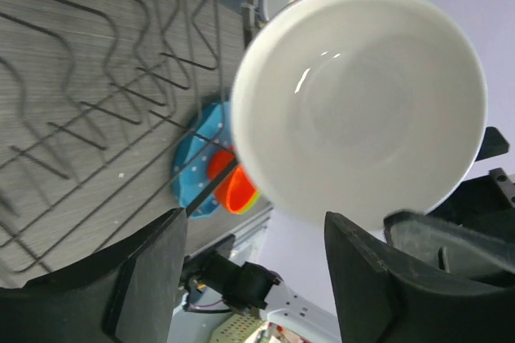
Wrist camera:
Input: Suppose you trimmed away the right half of the picture. Would most of the rack located at (76, 64) remain?
Output: yes
Input: A person stands in front of the camera, facing it. Which of their hands, right or left, is farther from the white bowl located at (359, 103)?
Output: right
